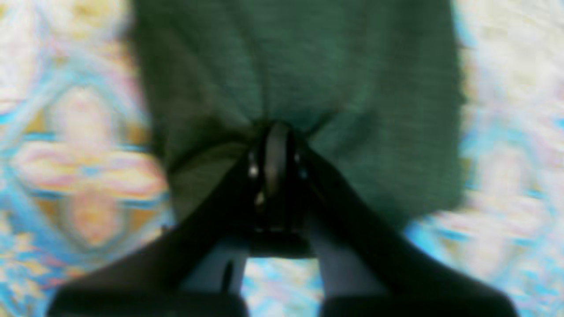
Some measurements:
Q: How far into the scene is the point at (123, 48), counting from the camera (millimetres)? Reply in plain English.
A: Maybe 125mm.
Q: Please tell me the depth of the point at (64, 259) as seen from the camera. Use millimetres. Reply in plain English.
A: Approximately 143mm.
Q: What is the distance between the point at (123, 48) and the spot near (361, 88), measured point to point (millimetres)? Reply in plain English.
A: Close to 126mm.
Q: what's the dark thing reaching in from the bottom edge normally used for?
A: gripping and picking things up
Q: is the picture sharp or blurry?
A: it's quite blurry, with soft edges all over.
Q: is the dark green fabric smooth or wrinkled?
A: it's wrinkled and creased, especially near the middle.
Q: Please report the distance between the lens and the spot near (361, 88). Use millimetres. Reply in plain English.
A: Approximately 128mm.
